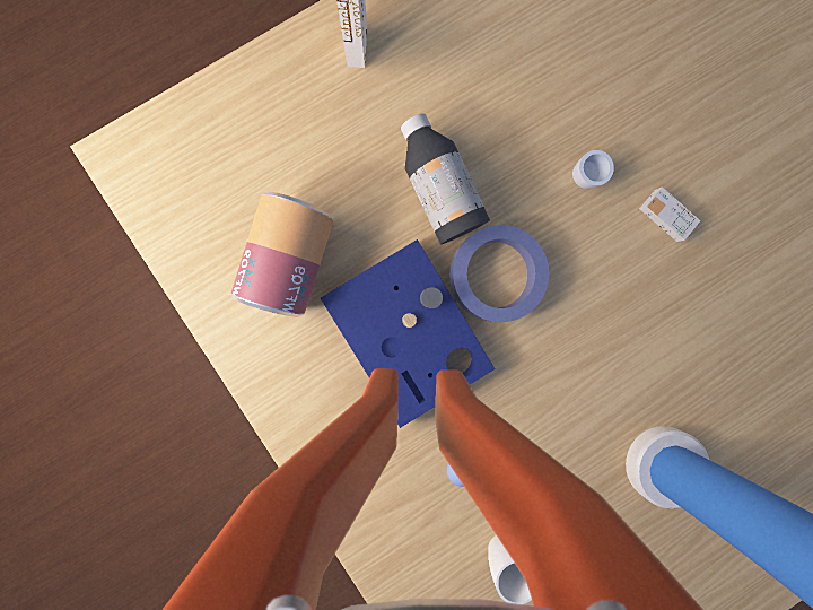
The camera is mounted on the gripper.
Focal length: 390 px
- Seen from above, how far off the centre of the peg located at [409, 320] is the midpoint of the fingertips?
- Around 0.7 inches.
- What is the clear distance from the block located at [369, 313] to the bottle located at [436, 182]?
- Around 0.7 inches.
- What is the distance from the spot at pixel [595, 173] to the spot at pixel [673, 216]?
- Around 4.0 inches.
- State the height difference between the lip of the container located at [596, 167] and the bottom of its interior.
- Around 0.7 inches.
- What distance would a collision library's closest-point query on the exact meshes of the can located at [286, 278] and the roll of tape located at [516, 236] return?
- Around 5.3 inches.
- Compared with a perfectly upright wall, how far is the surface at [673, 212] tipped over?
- Around 90 degrees.
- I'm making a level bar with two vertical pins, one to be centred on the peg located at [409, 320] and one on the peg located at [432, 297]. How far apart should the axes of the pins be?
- Around 1.3 inches.
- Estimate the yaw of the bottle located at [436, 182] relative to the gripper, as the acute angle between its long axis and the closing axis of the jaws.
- Around 63 degrees.
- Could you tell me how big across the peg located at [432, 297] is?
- Around 0.9 inches.
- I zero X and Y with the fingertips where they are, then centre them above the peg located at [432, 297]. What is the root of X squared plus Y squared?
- Around 2.0 inches.
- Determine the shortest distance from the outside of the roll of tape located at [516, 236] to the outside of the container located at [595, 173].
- Around 3.4 inches.
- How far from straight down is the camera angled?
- Around 3 degrees.
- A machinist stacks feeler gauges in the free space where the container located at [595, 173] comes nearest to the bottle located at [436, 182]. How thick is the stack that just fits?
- Around 4.7 inches.
